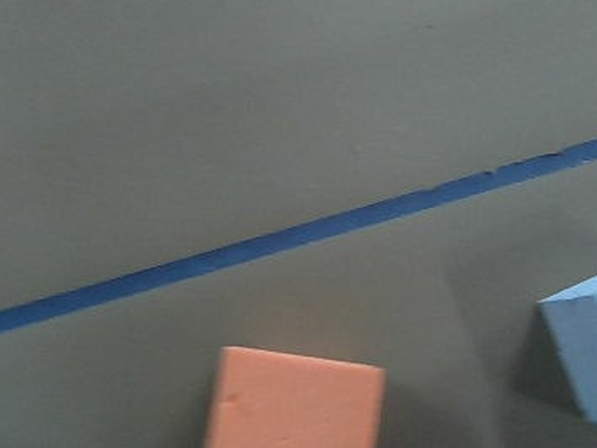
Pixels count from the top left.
Tell me how far it is between point (509,17) and point (58,437).
A) 29.0 cm
B) 83.1 cm
C) 49.1 cm
D) 17.2 cm

A

Measure the straight-line distance from point (125,291) to point (83,261).
A) 2.4 cm
B) 4.8 cm
C) 3.4 cm

A

At what distance from the camera does point (58,437) appear?
A) 17.1 cm
B) 8.4 cm
C) 34.9 cm
D) 71.2 cm

C

From the camera, how far is point (125,291)?
A) 18.4 cm
B) 35.9 cm

B

Estimate the camera's range to point (83,261).
A) 112.8 cm
B) 35.9 cm
C) 63.7 cm
D) 20.3 cm

B

Which has the larger distance to the camera, point (528,354) or point (266,360)?
A) point (266,360)
B) point (528,354)

B

